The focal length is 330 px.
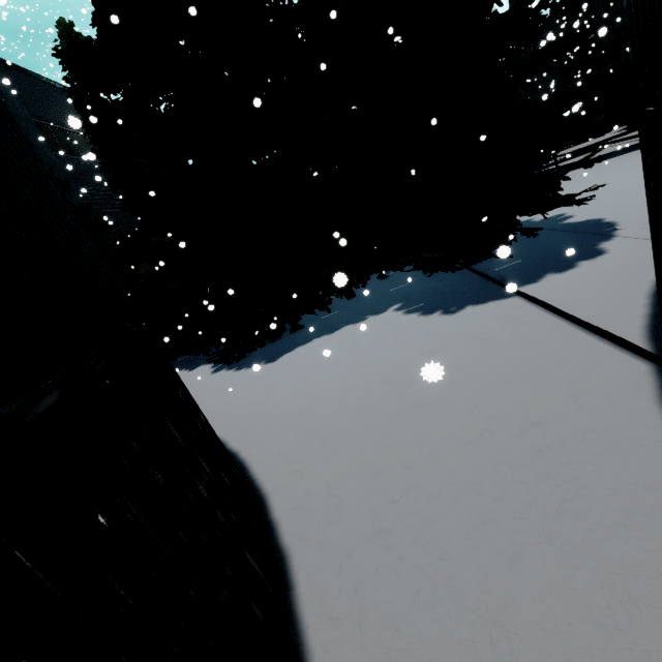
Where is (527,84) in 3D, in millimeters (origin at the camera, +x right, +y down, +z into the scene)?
(4788, -6027, 8086)

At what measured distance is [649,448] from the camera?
2.98 meters

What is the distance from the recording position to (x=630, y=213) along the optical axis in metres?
8.52

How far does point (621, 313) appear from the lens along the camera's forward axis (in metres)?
4.65

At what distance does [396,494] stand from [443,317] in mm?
4742

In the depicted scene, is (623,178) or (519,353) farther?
(623,178)

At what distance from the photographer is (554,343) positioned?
490 cm

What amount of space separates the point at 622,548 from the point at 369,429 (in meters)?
2.92

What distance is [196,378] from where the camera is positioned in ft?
37.6

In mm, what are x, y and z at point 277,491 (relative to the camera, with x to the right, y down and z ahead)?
(-720, 2175, 4477)

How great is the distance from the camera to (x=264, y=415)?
672cm

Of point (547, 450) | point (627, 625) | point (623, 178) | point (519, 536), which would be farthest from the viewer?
point (623, 178)

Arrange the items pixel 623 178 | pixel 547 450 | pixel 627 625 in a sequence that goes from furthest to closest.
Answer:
pixel 623 178 → pixel 547 450 → pixel 627 625

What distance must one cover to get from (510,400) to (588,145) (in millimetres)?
29459

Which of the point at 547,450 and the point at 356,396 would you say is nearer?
the point at 547,450

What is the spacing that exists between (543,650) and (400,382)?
3.79 m

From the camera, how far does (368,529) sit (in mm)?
3400

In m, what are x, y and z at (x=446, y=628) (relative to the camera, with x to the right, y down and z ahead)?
(0.84, 2.17, 2.41)

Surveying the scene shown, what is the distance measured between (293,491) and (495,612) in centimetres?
260

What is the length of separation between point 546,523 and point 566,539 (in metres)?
0.17

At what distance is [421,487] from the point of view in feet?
11.8

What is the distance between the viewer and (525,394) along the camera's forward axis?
421 centimetres

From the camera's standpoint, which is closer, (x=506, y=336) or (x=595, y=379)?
(x=595, y=379)
